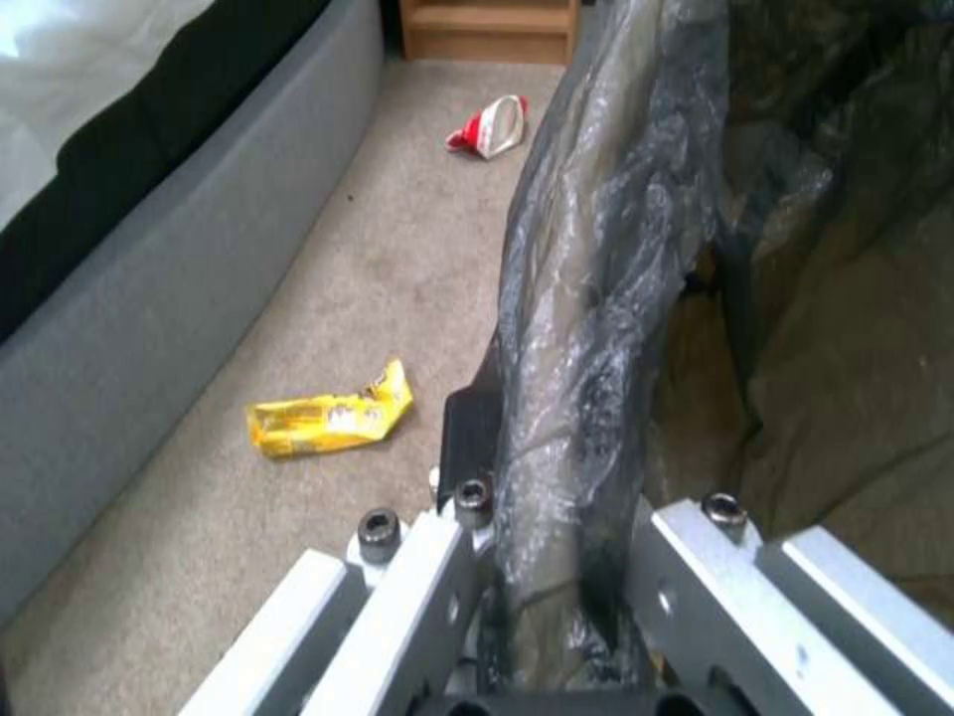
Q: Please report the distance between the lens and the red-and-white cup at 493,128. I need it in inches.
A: Approximately 36.0 inches.
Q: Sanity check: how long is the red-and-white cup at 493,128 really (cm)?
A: Approximately 14.2 centimeters.
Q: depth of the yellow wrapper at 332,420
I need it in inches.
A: Approximately 23.5 inches.
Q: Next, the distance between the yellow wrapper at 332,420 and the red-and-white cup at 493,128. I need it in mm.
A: Approximately 540 millimeters.
